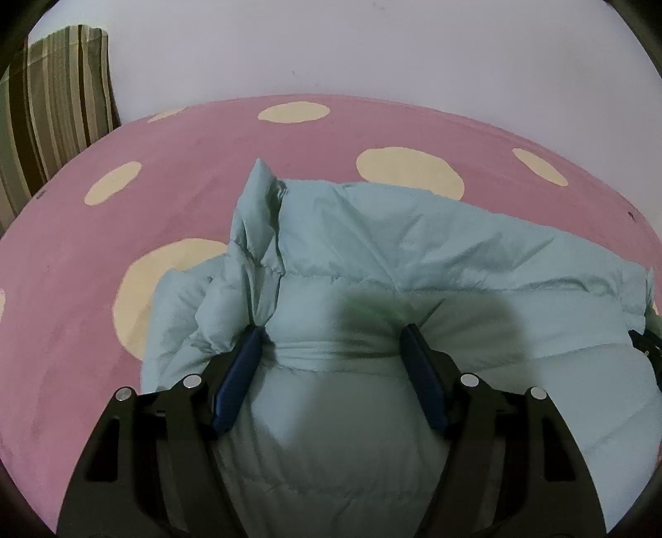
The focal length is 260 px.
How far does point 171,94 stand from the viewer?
436 mm

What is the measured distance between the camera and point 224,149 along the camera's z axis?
253 millimetres

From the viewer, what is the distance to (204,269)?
0.124 metres

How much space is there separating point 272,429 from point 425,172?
235mm

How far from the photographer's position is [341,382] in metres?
0.097

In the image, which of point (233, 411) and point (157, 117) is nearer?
point (233, 411)

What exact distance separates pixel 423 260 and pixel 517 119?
508mm

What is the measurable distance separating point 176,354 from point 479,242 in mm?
156

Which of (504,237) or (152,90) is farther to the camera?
(152,90)

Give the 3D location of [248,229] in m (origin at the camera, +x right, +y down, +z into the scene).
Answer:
(-0.041, -0.021, 0.118)

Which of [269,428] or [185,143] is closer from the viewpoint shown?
[269,428]

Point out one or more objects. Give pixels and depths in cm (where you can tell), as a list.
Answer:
- striped cushion [54,103]
- pink dotted bedsheet [198,137]: 28.7 cm
- pale blue puffer jacket [413,265]: 11.9 cm
- pale blue-green quilted puffer jacket [435,265]: 11.8 cm

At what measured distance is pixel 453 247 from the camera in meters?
0.118

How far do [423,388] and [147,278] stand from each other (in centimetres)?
17.0

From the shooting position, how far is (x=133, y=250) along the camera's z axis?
154mm

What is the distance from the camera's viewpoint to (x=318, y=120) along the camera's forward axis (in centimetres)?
30.0

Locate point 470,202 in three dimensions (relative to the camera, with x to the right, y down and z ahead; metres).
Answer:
(0.120, -0.060, 0.195)

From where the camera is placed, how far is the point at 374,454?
7.7 centimetres
